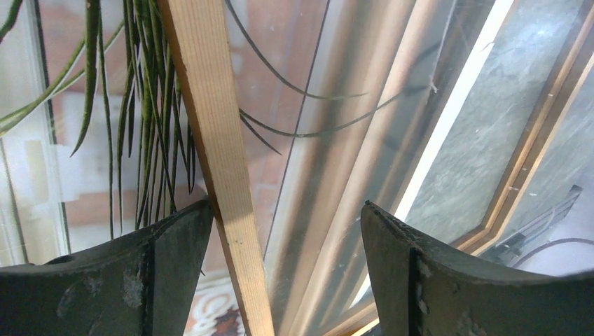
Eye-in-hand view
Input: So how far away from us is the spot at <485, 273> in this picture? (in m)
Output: 0.064 metres
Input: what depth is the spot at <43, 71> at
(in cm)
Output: 9.3 centimetres
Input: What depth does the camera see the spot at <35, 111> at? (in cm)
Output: 9.7 centimetres
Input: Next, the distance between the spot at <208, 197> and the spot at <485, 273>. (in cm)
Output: 11.7 centimetres
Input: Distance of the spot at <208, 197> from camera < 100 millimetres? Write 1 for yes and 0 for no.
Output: 0
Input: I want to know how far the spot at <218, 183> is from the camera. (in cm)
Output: 12.8 centimetres
